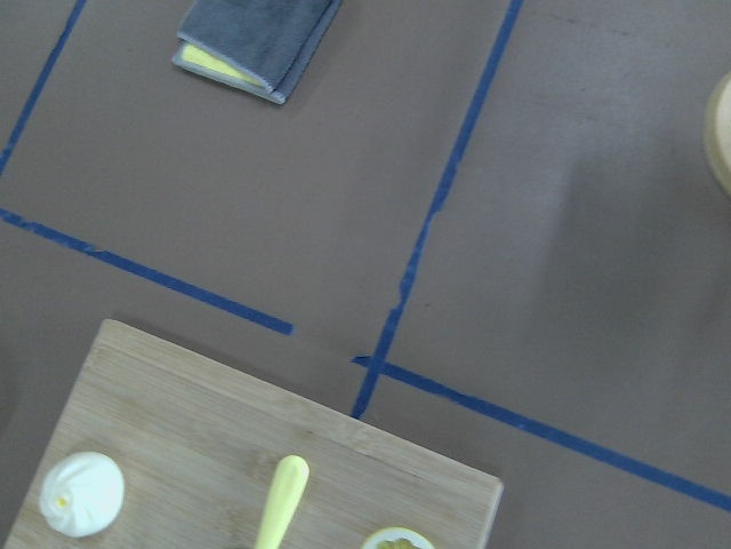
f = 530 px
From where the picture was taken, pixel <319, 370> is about 40.7 cm away.
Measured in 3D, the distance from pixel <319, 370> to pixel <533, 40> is 32.0 cm.
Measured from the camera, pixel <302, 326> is 41.6 cm away.
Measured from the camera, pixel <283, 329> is 41.9 cm away.
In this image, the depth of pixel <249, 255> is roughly 43.6 cm.
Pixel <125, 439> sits 40.9 cm from the camera.
